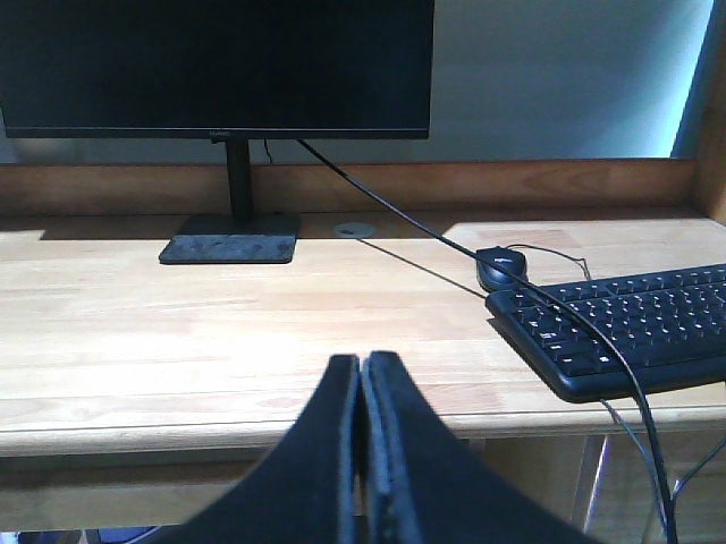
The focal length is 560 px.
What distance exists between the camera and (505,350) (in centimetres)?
55.4

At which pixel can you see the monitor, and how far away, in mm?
(214,61), 690 mm

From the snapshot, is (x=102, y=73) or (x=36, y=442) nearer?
(x=36, y=442)

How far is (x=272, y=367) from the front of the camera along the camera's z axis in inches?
20.72

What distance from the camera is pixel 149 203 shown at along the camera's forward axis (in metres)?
0.91

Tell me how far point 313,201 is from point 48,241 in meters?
0.39

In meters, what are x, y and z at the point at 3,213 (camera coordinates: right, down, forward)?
(-0.572, -0.066, 0.897)

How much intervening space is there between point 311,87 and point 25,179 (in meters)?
0.50

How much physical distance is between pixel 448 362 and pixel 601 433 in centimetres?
14.2

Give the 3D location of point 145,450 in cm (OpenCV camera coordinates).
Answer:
(-17.6, 15.8, 45.6)

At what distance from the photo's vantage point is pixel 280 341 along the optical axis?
568 mm

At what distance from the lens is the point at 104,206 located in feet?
2.96

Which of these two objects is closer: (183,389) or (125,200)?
(183,389)

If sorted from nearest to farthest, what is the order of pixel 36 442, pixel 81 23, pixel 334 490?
pixel 334 490 → pixel 36 442 → pixel 81 23

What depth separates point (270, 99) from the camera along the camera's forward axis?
27.88 inches

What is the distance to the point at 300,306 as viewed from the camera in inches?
24.99

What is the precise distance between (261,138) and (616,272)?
490 mm

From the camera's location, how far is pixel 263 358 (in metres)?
0.54

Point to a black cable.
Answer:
(387, 205)
